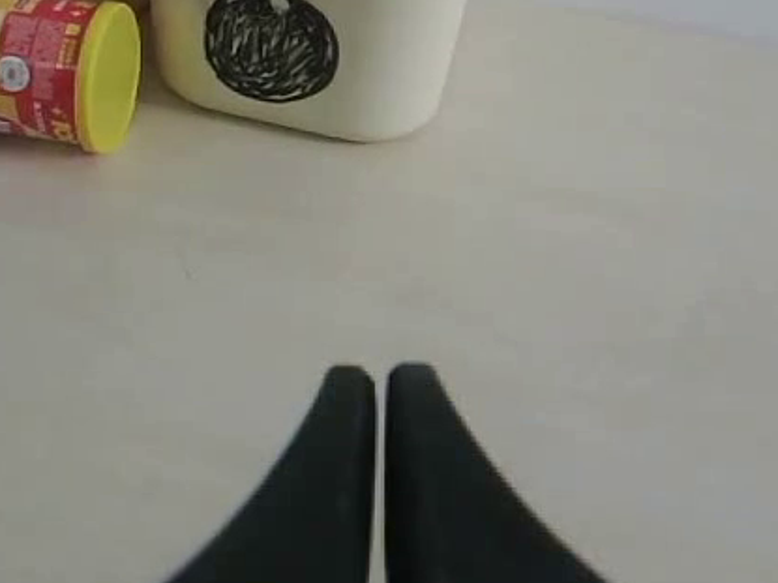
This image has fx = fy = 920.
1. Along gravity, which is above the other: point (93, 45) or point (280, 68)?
point (93, 45)
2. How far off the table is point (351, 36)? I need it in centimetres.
~6.6 centimetres
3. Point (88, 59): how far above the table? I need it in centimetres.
~5.7 centimetres
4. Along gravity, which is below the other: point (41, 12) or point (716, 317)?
point (716, 317)
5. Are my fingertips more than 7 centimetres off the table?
yes
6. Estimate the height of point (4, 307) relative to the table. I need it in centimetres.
~0.0 centimetres
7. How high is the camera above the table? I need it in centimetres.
~26.7 centimetres
